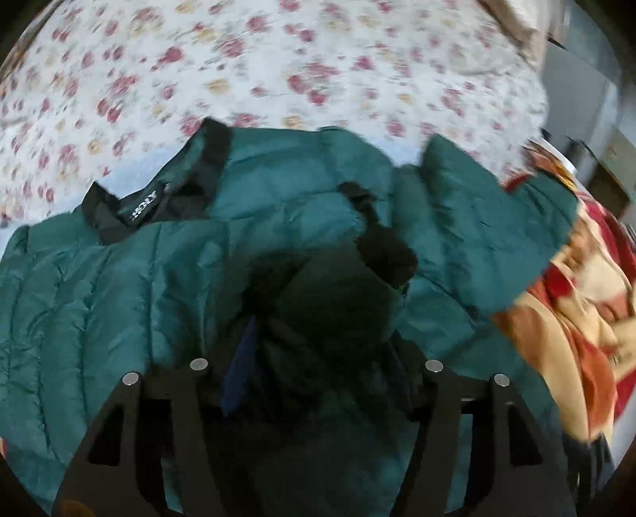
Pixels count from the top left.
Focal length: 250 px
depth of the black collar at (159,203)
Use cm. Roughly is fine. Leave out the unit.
18

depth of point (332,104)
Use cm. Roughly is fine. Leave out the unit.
27

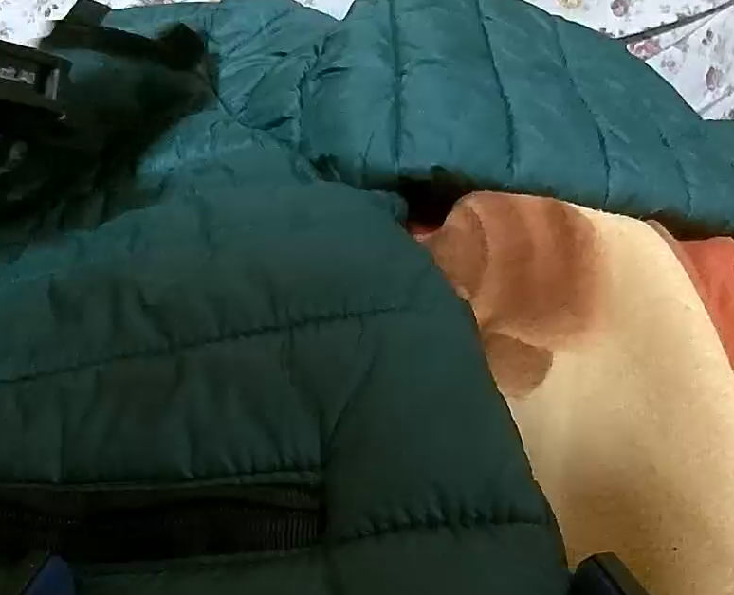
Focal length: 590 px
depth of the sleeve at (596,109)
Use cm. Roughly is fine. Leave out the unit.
25

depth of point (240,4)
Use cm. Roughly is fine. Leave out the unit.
33

